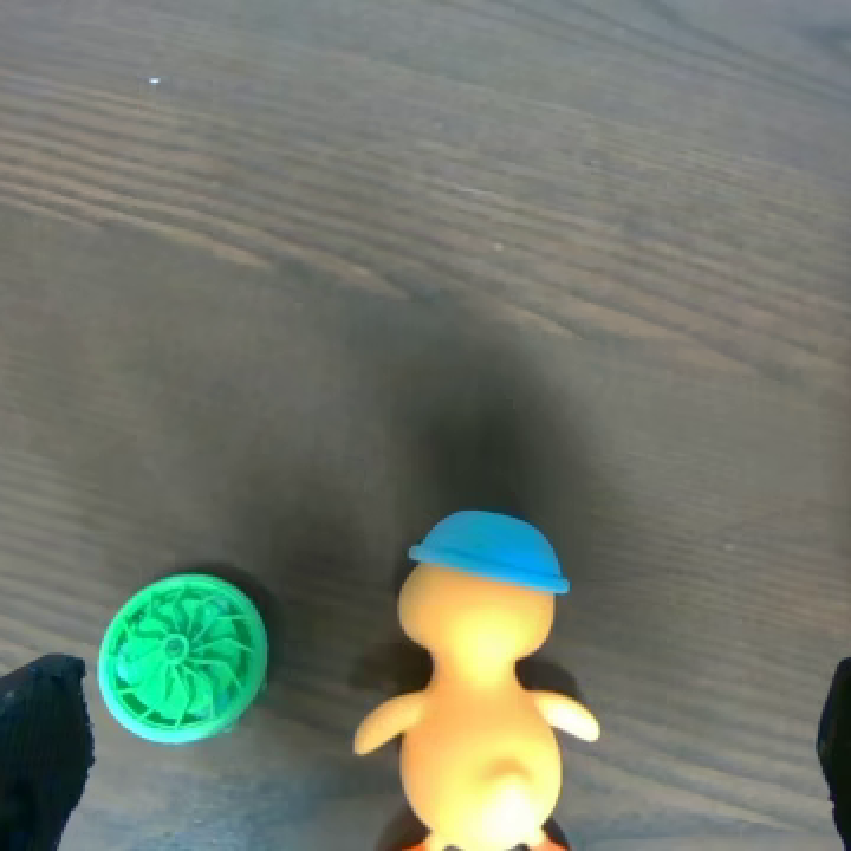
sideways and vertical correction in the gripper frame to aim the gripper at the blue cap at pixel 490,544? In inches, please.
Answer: 0.6 in right and 2.8 in down.
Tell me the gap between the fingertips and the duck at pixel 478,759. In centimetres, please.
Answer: 13.9 cm.
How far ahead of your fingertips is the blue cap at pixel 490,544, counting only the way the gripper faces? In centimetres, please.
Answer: 13.5 cm.
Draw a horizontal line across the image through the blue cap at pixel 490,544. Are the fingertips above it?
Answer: No.
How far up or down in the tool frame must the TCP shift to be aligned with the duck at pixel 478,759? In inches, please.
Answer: 4.3 in down.
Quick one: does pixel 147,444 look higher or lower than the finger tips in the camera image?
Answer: Higher.
